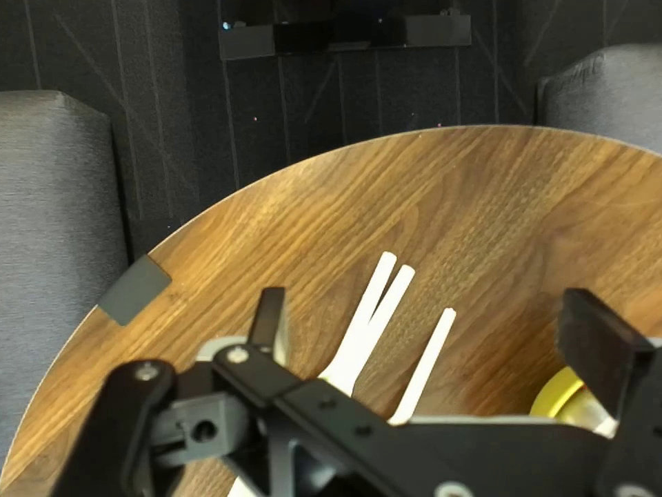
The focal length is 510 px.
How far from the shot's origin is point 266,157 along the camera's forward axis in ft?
4.245

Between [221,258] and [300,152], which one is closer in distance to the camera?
[221,258]

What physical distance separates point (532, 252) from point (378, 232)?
11.5cm

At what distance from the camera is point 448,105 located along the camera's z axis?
1.300 meters

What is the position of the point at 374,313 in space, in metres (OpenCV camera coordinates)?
(0.031, 0.047, 0.371)

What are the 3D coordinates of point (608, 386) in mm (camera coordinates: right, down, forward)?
(72, 36, 132)

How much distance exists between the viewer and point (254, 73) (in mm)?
1267

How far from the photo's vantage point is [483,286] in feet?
1.233

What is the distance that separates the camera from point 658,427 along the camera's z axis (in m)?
0.086

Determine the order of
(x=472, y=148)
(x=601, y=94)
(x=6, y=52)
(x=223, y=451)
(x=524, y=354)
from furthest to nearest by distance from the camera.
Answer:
(x=6, y=52) > (x=601, y=94) > (x=524, y=354) > (x=472, y=148) > (x=223, y=451)

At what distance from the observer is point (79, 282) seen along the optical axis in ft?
3.302

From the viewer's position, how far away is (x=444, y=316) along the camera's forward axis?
37.7cm

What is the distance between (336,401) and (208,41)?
1318mm

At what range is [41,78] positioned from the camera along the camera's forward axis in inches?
49.45

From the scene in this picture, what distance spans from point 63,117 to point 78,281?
331 mm

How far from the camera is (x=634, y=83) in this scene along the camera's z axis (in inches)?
37.21

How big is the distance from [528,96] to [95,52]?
3.604 feet

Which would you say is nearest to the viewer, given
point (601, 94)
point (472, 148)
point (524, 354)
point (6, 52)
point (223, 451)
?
point (223, 451)

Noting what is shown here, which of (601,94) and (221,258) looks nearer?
(221,258)

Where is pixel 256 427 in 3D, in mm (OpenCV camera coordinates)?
(-16, 38, 106)

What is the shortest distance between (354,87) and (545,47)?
1.635 ft

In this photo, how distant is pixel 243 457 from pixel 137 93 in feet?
4.321

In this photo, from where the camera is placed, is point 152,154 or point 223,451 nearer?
point 223,451
